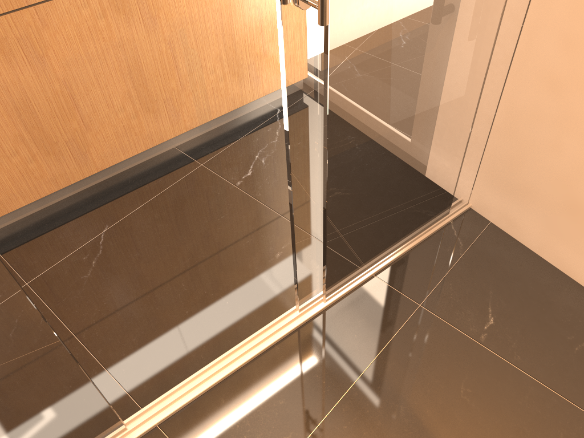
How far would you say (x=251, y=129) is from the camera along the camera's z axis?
2.85 m

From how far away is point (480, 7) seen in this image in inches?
59.3

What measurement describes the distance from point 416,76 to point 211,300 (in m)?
1.18

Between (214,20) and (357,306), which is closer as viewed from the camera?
(357,306)

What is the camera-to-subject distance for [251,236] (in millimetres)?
2309

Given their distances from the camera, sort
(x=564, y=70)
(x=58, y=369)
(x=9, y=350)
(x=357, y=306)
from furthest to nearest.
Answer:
(x=357, y=306)
(x=564, y=70)
(x=58, y=369)
(x=9, y=350)

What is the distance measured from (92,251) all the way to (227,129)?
1.03 m

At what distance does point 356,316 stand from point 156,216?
1072 mm

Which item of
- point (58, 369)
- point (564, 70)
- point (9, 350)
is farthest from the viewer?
point (564, 70)

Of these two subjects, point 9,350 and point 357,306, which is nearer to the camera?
point 9,350

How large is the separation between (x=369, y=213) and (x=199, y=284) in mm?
803

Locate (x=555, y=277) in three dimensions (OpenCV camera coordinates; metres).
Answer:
(1.09, 0.24, 2.09)

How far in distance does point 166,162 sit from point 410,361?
161cm

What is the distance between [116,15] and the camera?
2.11m

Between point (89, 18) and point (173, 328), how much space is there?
130 cm

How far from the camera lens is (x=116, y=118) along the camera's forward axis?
7.84 ft

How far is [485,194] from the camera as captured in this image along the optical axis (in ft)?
7.41

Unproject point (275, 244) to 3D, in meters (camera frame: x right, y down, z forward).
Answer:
(-0.07, 0.12, 2.27)

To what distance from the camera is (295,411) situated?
1760 millimetres

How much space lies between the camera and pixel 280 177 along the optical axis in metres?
2.57

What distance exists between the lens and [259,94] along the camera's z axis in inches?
112

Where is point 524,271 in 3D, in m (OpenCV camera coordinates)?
(0.97, 0.22, 2.12)

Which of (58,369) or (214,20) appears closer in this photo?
(58,369)
